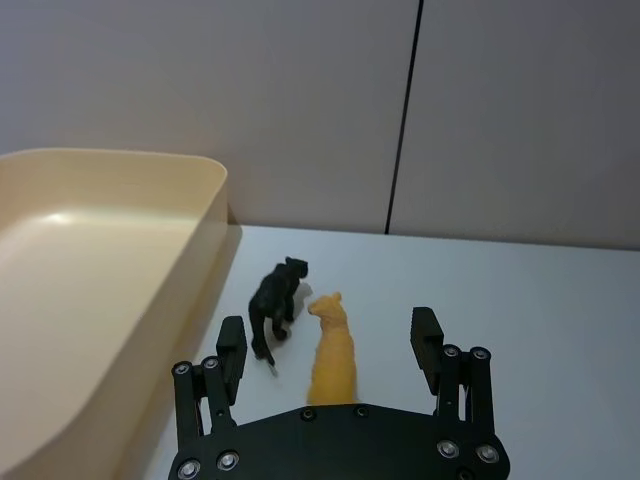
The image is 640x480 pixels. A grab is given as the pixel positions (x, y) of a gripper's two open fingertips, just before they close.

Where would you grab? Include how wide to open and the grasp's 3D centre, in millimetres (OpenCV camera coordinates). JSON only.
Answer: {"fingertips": [[234, 301], [313, 316]], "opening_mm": 69, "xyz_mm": [-42, 59, 333]}

